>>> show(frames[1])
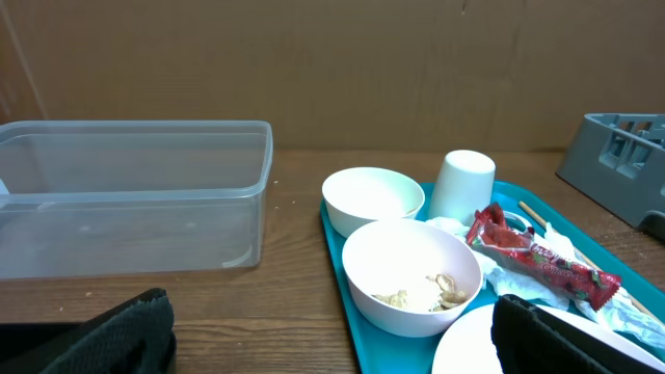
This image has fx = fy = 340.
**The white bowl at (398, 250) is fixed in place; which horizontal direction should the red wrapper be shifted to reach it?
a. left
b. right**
a. left

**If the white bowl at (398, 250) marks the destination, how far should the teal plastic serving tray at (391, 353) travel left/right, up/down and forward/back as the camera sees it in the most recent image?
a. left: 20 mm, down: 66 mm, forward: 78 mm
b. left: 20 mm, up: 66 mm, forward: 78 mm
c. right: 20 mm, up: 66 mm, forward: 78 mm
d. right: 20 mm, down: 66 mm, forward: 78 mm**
c. right: 20 mm, up: 66 mm, forward: 78 mm

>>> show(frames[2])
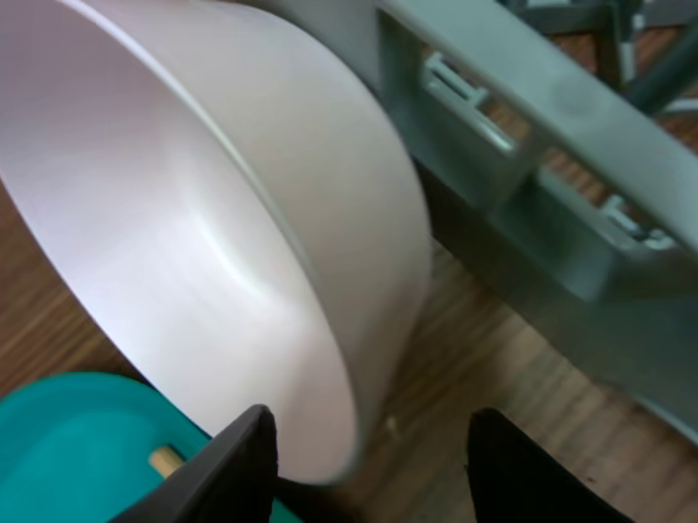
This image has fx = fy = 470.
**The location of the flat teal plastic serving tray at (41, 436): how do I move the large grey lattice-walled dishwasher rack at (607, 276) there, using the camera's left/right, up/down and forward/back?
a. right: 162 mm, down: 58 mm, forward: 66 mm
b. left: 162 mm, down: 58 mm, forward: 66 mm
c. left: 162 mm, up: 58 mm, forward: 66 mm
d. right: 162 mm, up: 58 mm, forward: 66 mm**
b. left: 162 mm, down: 58 mm, forward: 66 mm

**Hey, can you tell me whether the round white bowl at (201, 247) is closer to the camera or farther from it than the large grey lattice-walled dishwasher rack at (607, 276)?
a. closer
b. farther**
b. farther

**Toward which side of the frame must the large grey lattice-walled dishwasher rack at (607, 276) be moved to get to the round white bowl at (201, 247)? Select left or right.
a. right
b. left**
b. left

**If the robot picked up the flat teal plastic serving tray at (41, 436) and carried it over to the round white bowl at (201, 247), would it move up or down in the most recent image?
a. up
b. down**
a. up

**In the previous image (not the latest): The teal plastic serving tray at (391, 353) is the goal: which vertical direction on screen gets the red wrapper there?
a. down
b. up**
a. down

